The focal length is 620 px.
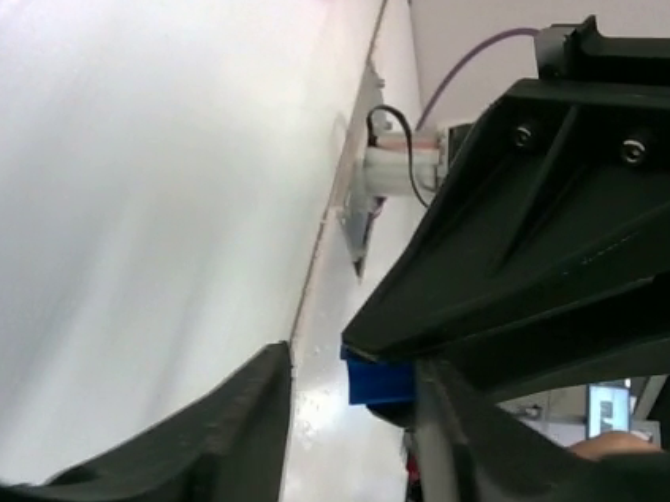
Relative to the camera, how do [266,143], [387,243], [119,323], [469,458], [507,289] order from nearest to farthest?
[469,458]
[507,289]
[119,323]
[266,143]
[387,243]

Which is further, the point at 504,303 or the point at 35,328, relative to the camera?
the point at 35,328

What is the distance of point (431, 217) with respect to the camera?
0.517 feet

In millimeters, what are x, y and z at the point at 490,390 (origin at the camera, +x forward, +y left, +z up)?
(145, -37, -34)

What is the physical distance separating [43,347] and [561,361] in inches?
7.17

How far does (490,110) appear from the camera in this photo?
165 mm

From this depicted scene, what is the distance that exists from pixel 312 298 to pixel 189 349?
0.187 metres

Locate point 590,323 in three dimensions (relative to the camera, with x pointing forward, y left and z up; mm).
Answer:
(145, -61, -18)

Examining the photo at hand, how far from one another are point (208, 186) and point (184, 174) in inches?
0.99

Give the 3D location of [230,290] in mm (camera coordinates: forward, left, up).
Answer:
(375, 62, -24)

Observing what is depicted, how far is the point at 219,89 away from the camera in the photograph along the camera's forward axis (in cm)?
35.4

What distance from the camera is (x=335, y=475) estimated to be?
58.1 centimetres

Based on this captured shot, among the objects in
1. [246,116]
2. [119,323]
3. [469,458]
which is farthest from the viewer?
[246,116]

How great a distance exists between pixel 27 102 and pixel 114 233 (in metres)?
0.066

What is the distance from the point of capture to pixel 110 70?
0.868 ft

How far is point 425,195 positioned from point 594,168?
0.466 meters

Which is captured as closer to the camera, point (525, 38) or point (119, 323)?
point (119, 323)

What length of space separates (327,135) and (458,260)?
1.348 feet

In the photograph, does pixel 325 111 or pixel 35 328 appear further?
pixel 325 111

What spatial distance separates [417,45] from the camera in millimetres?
872

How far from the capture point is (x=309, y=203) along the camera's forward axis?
50.8 cm

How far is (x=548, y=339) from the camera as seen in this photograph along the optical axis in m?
0.146

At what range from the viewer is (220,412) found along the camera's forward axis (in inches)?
3.92
